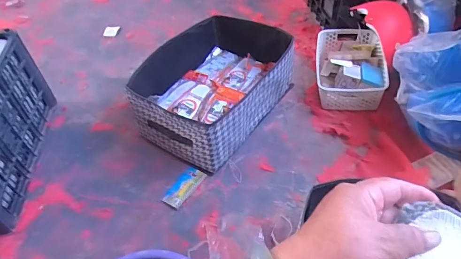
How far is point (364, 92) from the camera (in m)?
1.103
